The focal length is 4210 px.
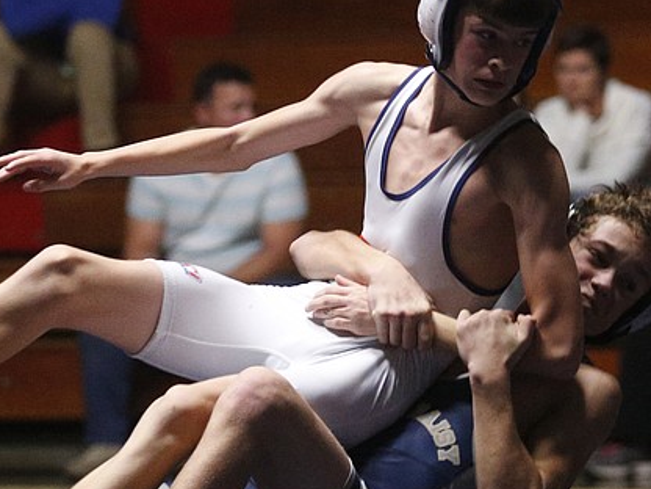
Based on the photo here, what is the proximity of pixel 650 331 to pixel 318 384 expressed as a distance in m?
5.74

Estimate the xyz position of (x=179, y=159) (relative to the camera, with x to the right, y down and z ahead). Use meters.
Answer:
(-0.22, -0.13, 6.30)

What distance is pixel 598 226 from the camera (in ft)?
19.9

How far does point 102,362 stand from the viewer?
460 inches

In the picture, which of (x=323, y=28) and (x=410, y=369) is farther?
(x=323, y=28)

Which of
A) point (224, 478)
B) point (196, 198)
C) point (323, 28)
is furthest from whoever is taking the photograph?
point (323, 28)

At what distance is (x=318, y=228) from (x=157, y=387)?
0.82 m

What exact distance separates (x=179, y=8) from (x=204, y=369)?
8765 mm

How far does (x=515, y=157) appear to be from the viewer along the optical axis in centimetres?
584

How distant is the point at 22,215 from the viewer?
42.2 ft

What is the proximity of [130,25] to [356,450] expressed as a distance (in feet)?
25.2

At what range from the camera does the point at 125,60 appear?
44.2 feet

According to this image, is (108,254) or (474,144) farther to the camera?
(108,254)

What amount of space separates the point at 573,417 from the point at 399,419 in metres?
0.31

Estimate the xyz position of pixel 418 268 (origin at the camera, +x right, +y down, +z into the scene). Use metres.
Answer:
(0.13, 0.04, 6.08)

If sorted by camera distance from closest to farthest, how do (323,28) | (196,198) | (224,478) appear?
1. (224,478)
2. (196,198)
3. (323,28)

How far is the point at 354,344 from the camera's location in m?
6.06

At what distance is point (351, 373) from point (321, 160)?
7.24m

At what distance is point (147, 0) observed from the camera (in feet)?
49.2

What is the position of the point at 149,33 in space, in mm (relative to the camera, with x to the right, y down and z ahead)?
(-623, -745, 14898)

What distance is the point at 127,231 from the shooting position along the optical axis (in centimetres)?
1194

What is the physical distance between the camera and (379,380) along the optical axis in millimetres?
6002

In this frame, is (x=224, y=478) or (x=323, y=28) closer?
(x=224, y=478)
